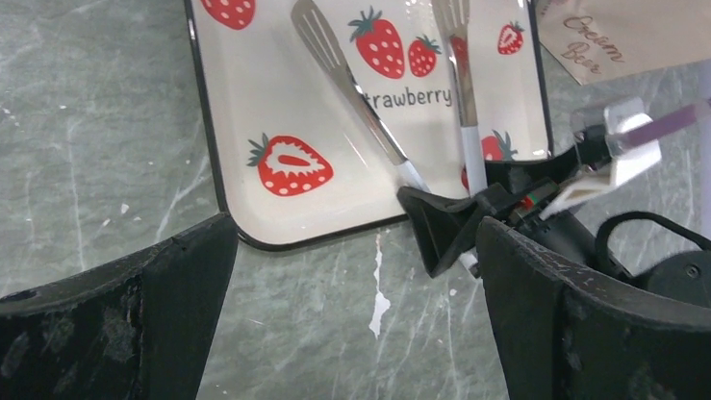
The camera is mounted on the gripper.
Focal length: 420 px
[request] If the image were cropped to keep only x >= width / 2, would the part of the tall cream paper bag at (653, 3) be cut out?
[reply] no
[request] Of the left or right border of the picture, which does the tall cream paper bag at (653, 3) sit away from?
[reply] left
